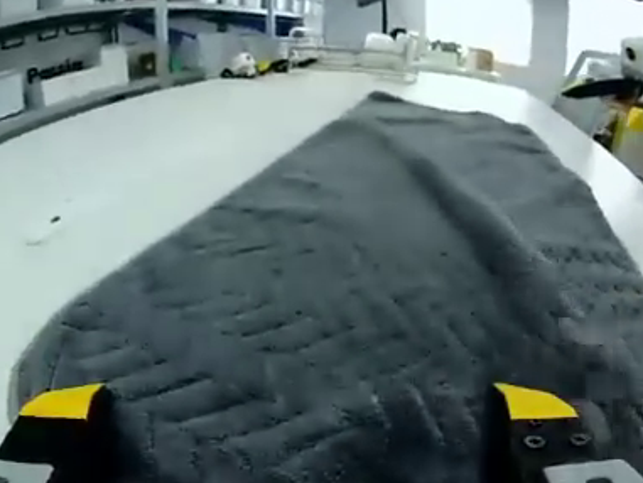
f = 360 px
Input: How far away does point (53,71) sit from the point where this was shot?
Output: Roughly 1790 millimetres.
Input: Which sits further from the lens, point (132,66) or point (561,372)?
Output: Point (132,66) is the more distant one.
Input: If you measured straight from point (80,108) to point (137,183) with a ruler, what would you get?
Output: Around 2507 millimetres, point to point.
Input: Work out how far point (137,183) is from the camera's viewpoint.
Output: It's about 300 millimetres away.
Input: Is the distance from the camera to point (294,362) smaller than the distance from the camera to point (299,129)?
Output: Yep.
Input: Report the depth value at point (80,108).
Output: I'd say 2036 millimetres.
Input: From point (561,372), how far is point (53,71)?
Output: About 2881 millimetres, straight-line.
